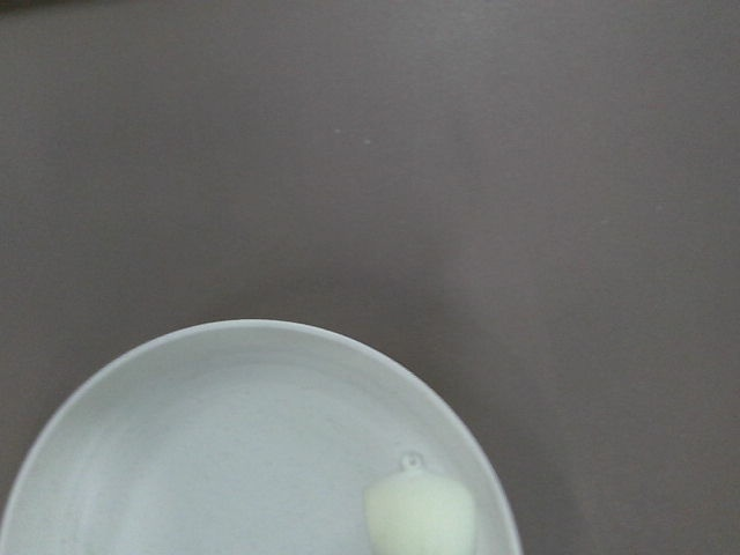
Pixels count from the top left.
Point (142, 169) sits 9.7 inches from the camera.
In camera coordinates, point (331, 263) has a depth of 9.3 inches.
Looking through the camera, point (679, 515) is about 8.7 inches away.
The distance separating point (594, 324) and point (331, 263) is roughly 4.6 inches.
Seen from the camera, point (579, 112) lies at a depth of 9.5 inches.
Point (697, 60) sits 9.5 inches from the camera.
